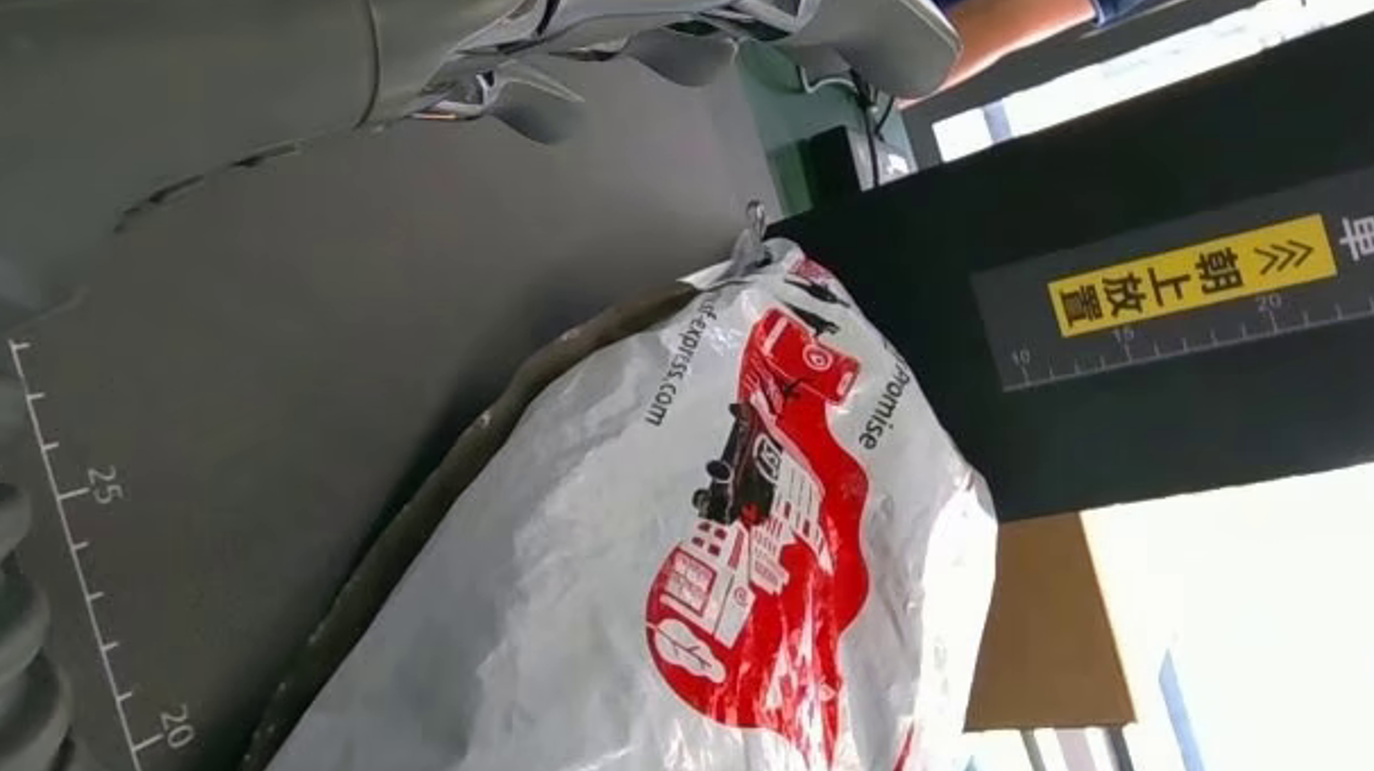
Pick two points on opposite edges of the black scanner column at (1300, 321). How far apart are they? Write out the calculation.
Actual span ≈ 13.8 cm
Opposite edges: (1213, 72), (1350, 462)
Span in pixels = sqrt((1350 - 1213)^2 + (462 - 72)^2) = 413 px
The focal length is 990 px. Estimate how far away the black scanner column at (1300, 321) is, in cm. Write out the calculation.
Depth = focal length * actual span / span in pixels = 990 * 13.8 / 413 = 33.1 cm
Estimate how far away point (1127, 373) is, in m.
0.355
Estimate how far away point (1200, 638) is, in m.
2.832
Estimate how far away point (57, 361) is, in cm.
18.7
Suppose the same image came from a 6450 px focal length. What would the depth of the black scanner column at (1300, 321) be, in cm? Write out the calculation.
Depth = focal length * actual span / span in pixels = 6450 * 13.8 / 413 = 215.5 cm
